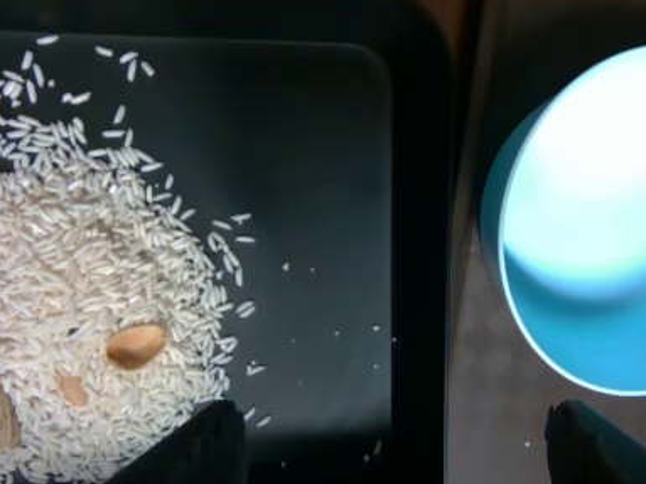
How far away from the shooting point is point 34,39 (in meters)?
0.185

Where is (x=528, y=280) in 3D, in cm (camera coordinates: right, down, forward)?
(8.5, 1.6, 21.7)

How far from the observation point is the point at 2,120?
18.8 centimetres

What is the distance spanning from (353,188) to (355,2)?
0.066 m

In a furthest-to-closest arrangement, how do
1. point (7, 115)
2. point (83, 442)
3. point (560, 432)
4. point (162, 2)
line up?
point (83, 442), point (7, 115), point (162, 2), point (560, 432)

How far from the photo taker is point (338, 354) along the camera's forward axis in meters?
0.216

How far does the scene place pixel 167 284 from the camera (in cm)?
20.0

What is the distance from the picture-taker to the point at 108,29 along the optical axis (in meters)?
0.185

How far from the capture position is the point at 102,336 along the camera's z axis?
20.0 centimetres

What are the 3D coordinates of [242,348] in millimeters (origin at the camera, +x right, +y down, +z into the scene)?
(-29, 40, 211)

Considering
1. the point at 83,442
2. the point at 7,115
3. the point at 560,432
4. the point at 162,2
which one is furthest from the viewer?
the point at 83,442

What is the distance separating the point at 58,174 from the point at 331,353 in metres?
0.114

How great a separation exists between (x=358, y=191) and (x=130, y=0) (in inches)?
3.71

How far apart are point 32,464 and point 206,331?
0.251 feet

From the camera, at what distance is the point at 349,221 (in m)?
0.207

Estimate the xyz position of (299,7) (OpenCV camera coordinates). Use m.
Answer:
(-0.007, -0.073, 0.171)

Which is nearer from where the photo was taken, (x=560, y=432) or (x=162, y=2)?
(x=560, y=432)

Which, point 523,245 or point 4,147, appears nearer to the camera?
point 4,147

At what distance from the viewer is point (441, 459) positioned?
0.186 metres

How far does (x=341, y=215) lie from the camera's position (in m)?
0.206

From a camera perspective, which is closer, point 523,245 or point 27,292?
point 27,292

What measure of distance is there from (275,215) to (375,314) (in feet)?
0.179

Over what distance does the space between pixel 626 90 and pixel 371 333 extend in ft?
0.454
